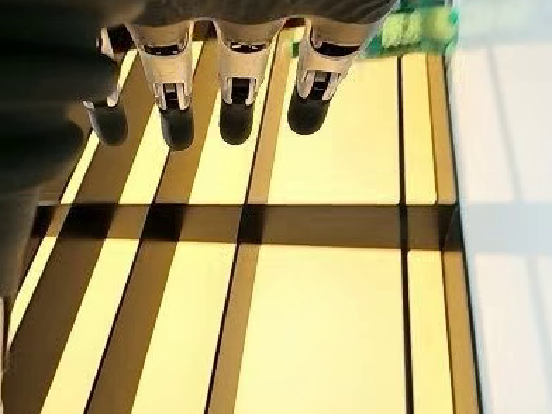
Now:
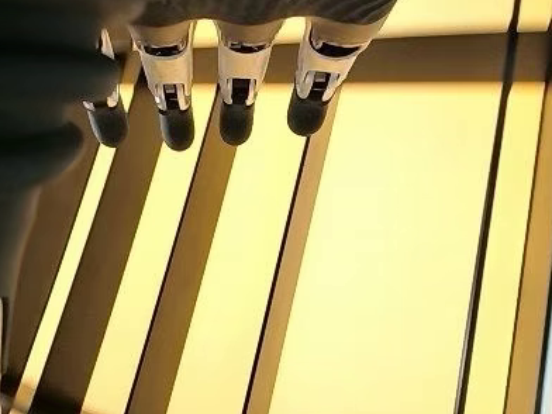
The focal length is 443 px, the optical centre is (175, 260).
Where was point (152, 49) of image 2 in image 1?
on the gripper
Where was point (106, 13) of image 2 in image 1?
on the gripper
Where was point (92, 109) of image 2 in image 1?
on the gripper
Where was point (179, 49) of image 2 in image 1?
on the gripper
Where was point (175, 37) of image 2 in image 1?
on the gripper
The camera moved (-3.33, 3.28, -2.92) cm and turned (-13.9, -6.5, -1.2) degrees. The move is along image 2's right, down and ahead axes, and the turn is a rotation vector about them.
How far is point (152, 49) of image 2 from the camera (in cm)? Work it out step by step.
Match in image 1: it moves with the camera, so can't triangulate
Depth ≈ 14.0 cm
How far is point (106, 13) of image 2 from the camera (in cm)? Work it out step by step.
Match in image 1: it moves with the camera, so can't triangulate
Depth ≈ 6.1 cm
